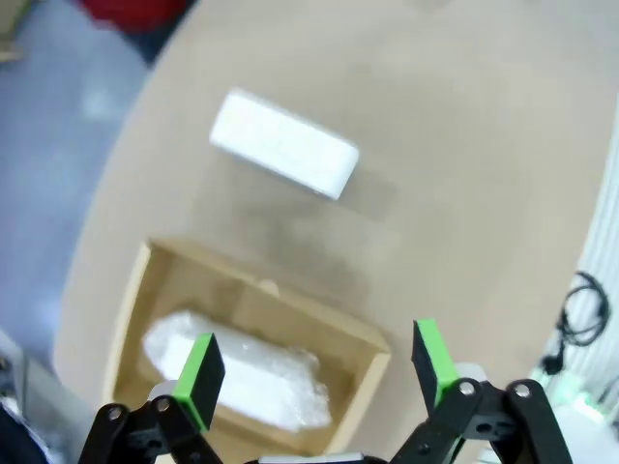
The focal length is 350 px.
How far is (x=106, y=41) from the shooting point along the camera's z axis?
1.324 metres

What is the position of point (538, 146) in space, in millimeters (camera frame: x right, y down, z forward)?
(282, -114, 366)

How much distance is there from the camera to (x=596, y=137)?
1.192ft

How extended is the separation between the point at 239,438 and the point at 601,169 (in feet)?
1.920

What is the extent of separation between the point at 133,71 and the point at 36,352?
4.832 feet

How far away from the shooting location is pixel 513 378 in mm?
375

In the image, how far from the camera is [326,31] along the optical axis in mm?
366

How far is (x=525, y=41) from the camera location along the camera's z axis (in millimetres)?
360

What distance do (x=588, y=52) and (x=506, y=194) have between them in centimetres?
29.9

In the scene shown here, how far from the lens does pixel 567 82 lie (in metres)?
0.361

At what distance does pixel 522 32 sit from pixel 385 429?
21.69 inches

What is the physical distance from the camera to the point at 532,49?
0.361 m

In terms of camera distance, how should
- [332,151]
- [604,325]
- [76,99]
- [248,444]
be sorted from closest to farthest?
[332,151]
[248,444]
[604,325]
[76,99]

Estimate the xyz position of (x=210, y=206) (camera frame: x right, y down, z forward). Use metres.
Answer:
(-0.112, -0.035, 0.377)

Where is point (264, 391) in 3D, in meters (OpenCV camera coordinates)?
(-0.044, 0.141, 0.299)

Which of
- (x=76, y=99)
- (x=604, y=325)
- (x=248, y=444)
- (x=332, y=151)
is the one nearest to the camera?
(x=332, y=151)

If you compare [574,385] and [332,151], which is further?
[574,385]

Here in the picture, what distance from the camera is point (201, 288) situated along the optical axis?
37.8 cm

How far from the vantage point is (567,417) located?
0.461 metres

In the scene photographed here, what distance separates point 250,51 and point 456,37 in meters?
0.254

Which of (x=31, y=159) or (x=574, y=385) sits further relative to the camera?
(x=31, y=159)

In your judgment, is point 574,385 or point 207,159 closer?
point 207,159

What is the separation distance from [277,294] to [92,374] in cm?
31.3
